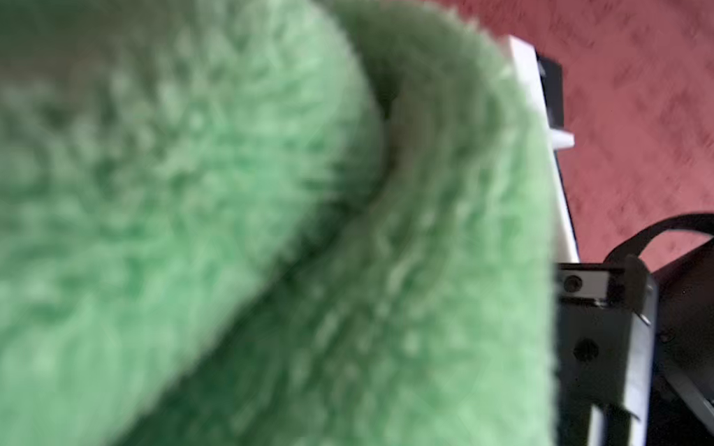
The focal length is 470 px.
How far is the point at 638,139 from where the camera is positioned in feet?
2.290

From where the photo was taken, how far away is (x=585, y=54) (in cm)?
70.1

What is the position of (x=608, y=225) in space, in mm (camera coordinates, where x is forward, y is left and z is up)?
(717, -334, -6)

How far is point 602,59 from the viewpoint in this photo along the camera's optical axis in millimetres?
697

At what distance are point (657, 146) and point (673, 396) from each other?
56.7 centimetres

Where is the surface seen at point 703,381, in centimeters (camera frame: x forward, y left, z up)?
(20.4, -12.9, -5.8)

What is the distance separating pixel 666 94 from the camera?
0.685 metres

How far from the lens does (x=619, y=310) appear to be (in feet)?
0.506

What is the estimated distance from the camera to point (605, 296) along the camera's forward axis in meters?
0.164

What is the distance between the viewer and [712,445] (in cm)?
22.4

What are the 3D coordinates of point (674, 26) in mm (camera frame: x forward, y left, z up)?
(674, -380, 225)

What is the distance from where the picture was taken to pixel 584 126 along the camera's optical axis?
711 millimetres

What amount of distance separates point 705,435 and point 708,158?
0.565 meters

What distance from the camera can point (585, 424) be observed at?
13.8 centimetres
